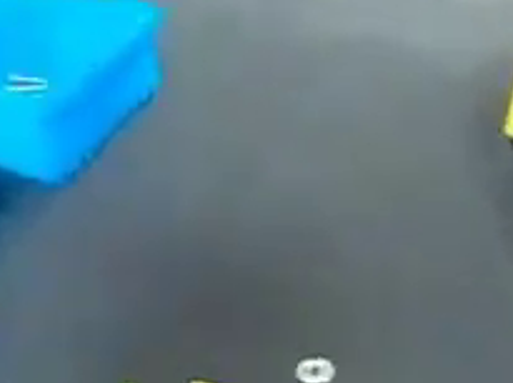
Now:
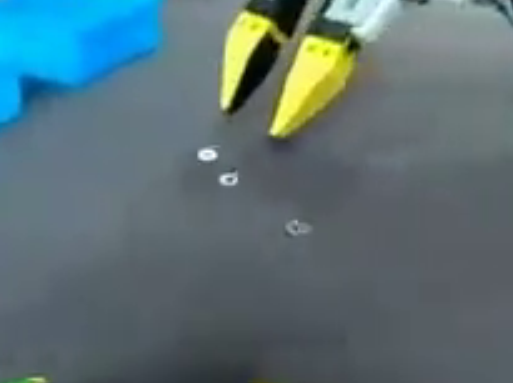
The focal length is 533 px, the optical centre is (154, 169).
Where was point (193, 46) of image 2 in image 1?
[204, 75]
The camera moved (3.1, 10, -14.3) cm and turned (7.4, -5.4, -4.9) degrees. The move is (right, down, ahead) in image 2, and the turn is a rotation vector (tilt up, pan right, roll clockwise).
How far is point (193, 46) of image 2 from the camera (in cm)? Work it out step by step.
In image 1: (204, 75)
Lens distortion: small
Without the rotation = (204, 75) rotated by (-7.4, 5.4, 4.9) degrees = (259, 151)
Disparity in y = 151 - 46 = 105 px
Pixels from centre = 151 - 169 = -18 px
Depth = (focal length × move down - pixels from centre × move ahead) / disparity = (533 × 10 - (-18) × (-14.3)) / 105 = (5330 - 257.4) / 105 = 5072.6 / 105 = 48.3 cm
